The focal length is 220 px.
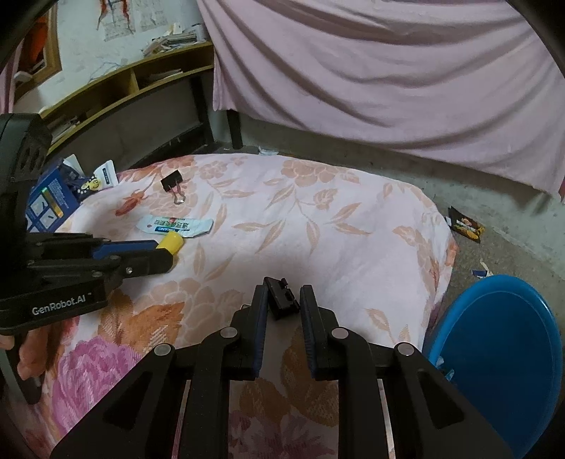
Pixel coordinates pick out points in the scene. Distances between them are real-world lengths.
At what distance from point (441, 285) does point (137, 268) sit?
27.1 cm

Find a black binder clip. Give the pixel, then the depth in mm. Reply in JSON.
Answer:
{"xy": [282, 300], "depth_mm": 116}

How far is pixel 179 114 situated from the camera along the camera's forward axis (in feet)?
3.67

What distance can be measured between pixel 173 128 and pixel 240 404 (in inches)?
57.28

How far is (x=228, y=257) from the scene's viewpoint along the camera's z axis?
0.16 metres

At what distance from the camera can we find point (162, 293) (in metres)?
0.13

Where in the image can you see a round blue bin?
(501,353)

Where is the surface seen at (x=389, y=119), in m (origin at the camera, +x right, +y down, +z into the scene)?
(0.413, -0.438, 0.664)

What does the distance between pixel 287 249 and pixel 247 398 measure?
102 millimetres

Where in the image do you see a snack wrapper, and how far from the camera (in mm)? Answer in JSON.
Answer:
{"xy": [466, 224], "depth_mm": 743}

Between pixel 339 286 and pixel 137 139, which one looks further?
pixel 137 139

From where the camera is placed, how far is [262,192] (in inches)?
7.60

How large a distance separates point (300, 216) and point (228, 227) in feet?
0.20

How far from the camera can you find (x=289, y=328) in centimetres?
11.1

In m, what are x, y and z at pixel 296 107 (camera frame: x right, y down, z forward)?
(0.067, -0.546, 0.815)

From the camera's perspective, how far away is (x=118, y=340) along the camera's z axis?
9.7 cm

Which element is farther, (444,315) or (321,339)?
(444,315)

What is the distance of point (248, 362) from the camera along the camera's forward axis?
0.208ft

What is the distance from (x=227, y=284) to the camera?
0.463 ft

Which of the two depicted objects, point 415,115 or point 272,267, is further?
point 415,115
